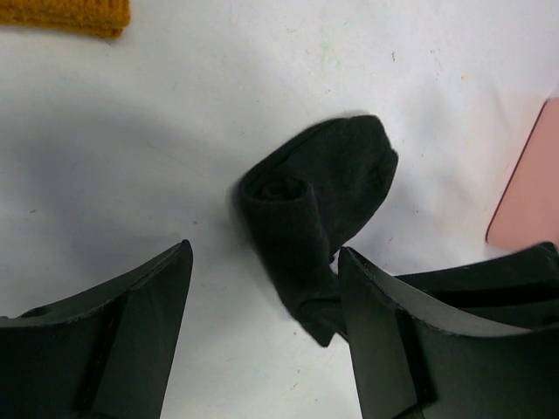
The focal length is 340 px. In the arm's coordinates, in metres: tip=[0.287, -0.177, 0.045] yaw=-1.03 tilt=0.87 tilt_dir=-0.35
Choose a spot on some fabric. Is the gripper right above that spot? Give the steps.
Fabric: pixel (98, 17)
Where the gripper would land: (218, 226)
Offset right in the picture ≈ -0.045 m
Offset up in the picture ≈ 0.089 m
Picture right, in the arm's axes = (cos(yaw), sin(yaw)) = (cos(-1.03), sin(-1.03)) = (0.515, -0.857)
Picture up, in the arm's axes = (-sin(yaw), cos(yaw)) = (0.857, 0.515)
Move = offset right × picture right + offset up × picture up = -0.045 × (0.515, -0.857) + 0.089 × (0.857, 0.515) = (0.053, 0.084) m
Goal = tip + move = (0.287, -0.177) + (0.053, 0.084) = (0.340, -0.093) m
Length of the move = √(0.053² + 0.084²) = 0.099 m
Lined up (within 0.02 m)? 0.099 ≥ 0.02, so no
